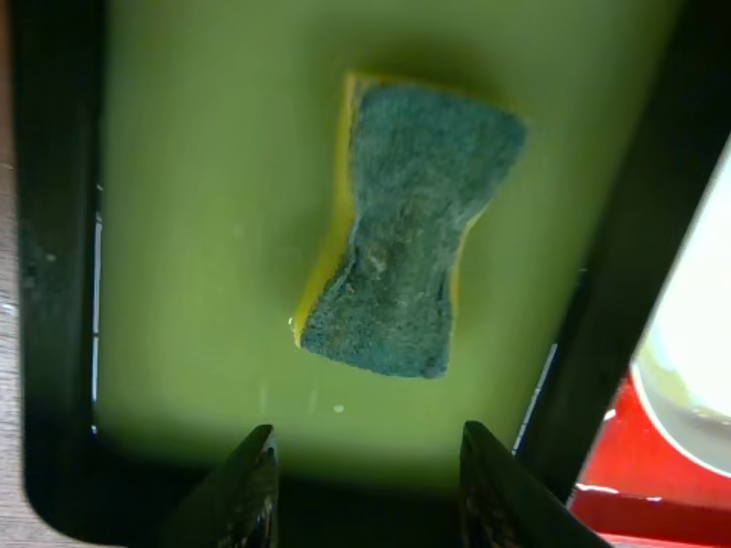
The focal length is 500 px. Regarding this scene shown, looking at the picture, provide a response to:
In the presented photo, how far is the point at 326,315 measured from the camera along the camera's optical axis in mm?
161

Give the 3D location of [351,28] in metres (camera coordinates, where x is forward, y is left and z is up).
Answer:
(0.152, 0.004, 0.076)

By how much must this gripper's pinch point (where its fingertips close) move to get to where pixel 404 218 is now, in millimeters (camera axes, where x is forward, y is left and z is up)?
(53, -11, 51)

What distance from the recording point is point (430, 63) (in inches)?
6.17

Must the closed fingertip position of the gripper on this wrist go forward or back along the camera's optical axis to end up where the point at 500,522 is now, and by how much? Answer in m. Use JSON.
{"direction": "back", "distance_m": 0.028}

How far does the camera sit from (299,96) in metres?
0.158

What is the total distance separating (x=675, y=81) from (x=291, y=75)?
0.121m

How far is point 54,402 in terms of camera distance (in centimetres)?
16.4

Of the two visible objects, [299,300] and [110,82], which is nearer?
[110,82]

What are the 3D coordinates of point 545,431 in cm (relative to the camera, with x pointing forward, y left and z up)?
(19.3, -7.1, -6.2)

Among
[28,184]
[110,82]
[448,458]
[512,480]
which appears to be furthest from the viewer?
[448,458]

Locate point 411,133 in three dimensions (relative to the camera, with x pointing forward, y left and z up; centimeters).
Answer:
(14.0, -1.3, 4.0)

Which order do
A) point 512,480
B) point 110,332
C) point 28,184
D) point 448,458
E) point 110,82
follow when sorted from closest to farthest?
point 512,480, point 28,184, point 110,82, point 110,332, point 448,458

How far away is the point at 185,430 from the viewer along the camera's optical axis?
0.198 m

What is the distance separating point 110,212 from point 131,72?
0.046m

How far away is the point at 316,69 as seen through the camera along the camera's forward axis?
15.6 centimetres

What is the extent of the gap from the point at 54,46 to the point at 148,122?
33mm

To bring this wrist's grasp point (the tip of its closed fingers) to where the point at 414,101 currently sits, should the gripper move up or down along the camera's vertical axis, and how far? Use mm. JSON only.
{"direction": "up", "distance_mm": 82}

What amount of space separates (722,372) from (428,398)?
4.99 inches

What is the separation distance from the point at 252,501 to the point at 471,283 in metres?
0.126

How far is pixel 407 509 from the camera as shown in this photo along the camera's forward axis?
211mm

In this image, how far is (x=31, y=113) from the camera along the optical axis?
0.126 m

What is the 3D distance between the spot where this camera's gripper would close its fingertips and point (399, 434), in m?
0.115

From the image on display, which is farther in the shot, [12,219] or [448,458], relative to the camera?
[448,458]

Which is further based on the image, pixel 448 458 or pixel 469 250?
pixel 448 458

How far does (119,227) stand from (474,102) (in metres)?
0.122

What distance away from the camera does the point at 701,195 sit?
13.9 centimetres
